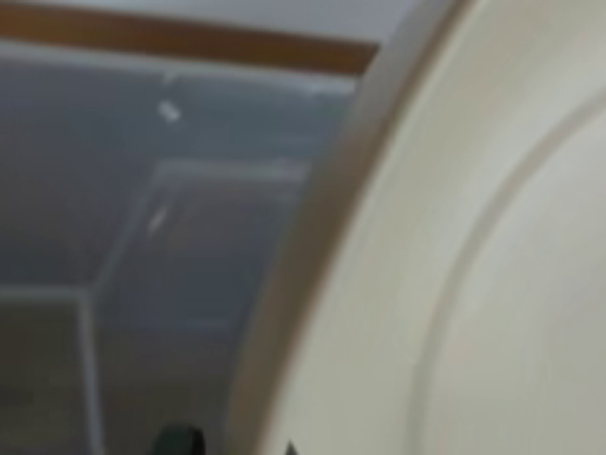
Between pixel 479,399 and pixel 123,373, the greater distance from the camera belongs to pixel 123,373.
The distance separating pixel 123,373 and pixel 479,399 is roughly 10.0 inches.
By my estimate, pixel 131,438 is 13.3 inches from the camera.
Looking through the camera, pixel 154,391 is about 13.9 inches away.
Looking through the camera, pixel 105,375 is about 13.7 inches away.
From pixel 105,375 to pixel 131,438 it is 1.1 inches.
The z-distance from the camera to pixel 237,222 is 13.1 inches.
The image puts pixel 22,313 at a depth of 13.6 inches.
